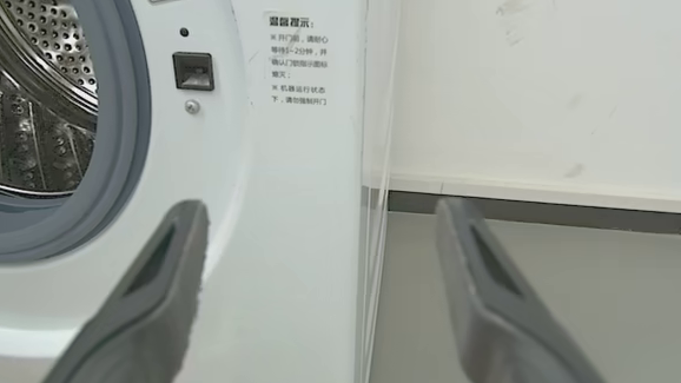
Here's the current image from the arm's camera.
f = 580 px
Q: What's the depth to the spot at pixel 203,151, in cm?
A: About 36.1 cm
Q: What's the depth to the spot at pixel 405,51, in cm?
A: About 92.2 cm
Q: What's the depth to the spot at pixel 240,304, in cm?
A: About 40.1 cm
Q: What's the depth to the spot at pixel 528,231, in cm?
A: About 101.9 cm
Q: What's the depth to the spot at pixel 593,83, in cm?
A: About 89.7 cm
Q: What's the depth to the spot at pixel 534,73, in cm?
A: About 90.6 cm
